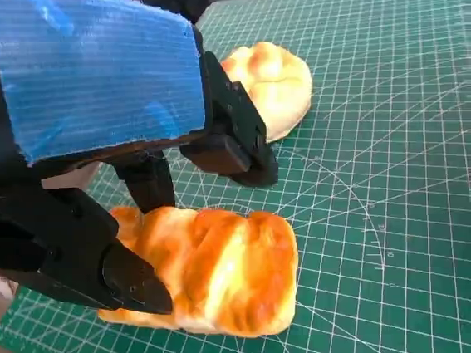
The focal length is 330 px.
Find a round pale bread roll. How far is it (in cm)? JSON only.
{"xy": [276, 78], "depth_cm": 21.3}
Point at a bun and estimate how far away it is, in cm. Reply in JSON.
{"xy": [226, 265], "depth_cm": 13.2}
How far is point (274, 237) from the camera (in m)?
0.14
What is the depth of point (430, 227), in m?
0.16
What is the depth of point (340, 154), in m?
0.21
